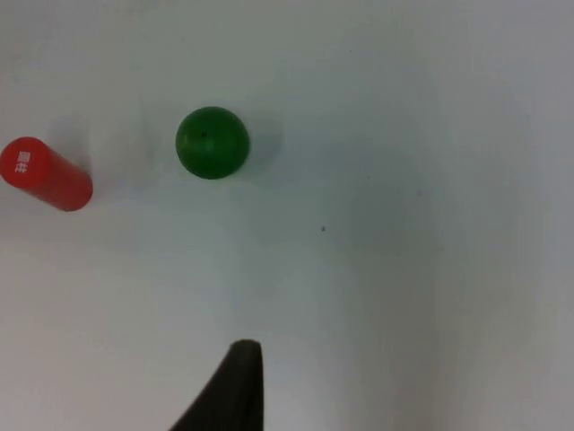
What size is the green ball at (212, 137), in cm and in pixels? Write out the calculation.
Actual span ≈ 4.2 cm
Endpoints: (212, 107), (212, 179)
Span in the image = 179 - 107 = 72 px
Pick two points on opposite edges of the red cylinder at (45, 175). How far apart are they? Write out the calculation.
Actual span ≈ 2.6 cm
Endpoints: (33, 195), (59, 155)
Span in the image = √((59 - 33)² + (195 - 155)²) = 48 px
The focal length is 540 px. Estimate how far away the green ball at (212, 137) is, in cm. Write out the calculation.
Depth = focal length · actual span / span in the image = 540 · 4.2 / 72 = 31.5 cm
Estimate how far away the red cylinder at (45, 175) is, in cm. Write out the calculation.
Depth = focal length · actual span / span in the image = 540 · 2.6 / 48 = 29.2 cm
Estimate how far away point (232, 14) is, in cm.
36.7
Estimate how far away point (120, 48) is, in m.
0.367
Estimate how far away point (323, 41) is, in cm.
36.0
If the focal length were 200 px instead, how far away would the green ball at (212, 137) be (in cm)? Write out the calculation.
Depth = focal length · actual span / span in the image = 200 · 4.2 / 72 = 11.7 cm
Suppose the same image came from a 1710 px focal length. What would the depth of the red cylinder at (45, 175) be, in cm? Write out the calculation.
Depth = focal length · actual span / span in the image = 1710 · 2.6 / 48 = 92.6 cm
